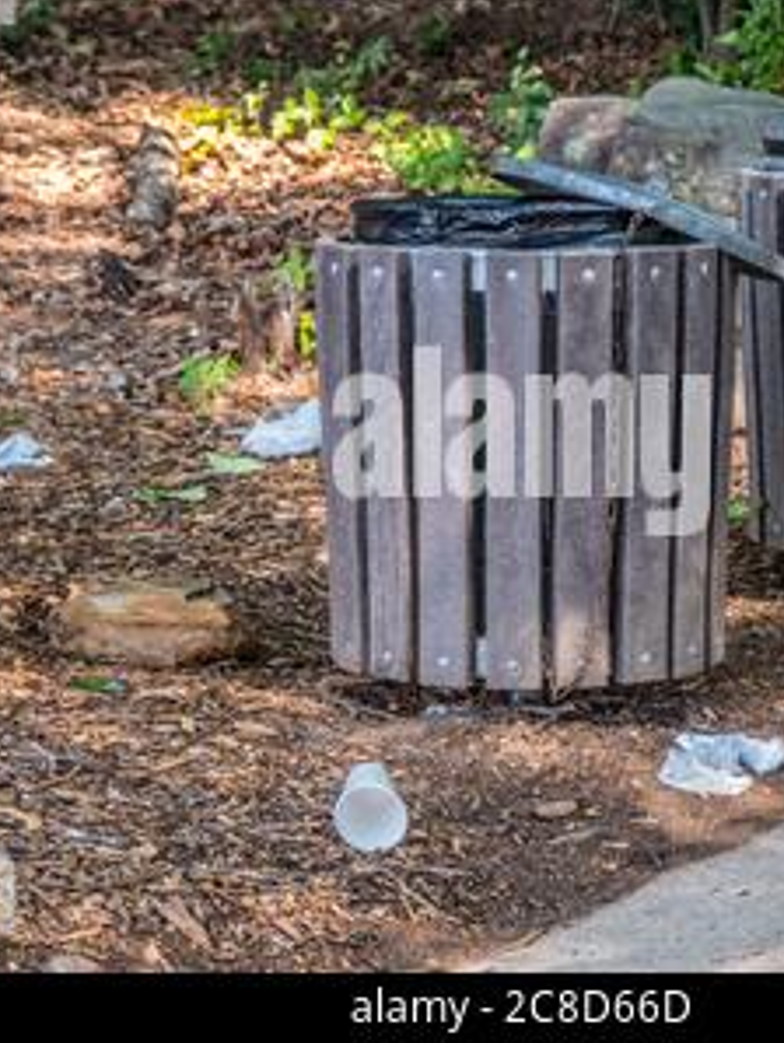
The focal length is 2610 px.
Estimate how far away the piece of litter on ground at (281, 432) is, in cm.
801.6
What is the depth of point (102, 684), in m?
5.543
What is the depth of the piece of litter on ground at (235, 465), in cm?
782.6
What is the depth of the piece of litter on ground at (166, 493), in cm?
748.8
